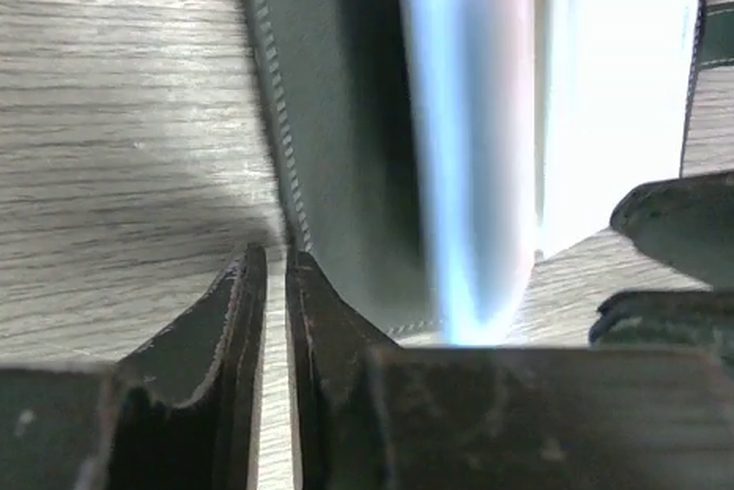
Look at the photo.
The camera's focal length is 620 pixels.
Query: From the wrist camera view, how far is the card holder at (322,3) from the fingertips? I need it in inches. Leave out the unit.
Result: 2.4
